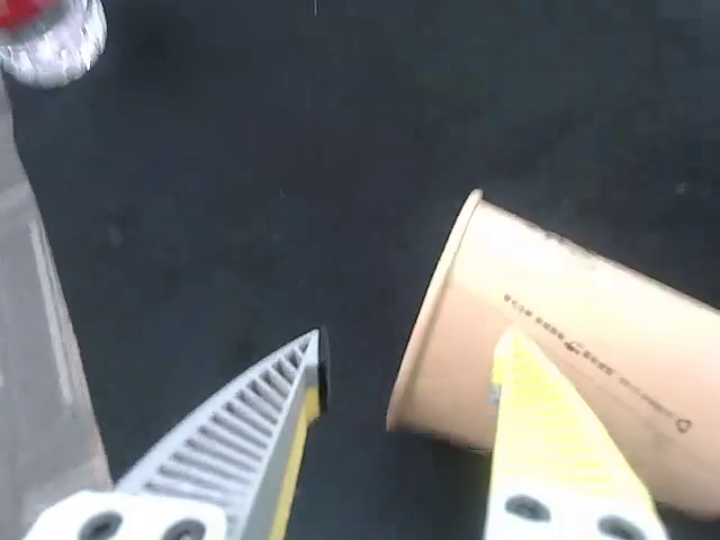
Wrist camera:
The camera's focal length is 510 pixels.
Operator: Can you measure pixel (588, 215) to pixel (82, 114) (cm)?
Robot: about 23.3 cm
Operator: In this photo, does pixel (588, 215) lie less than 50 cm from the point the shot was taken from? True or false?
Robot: true
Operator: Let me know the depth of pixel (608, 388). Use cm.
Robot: about 13.2 cm
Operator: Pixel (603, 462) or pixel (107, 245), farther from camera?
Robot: pixel (107, 245)
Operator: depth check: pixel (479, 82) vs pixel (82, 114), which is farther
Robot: pixel (82, 114)
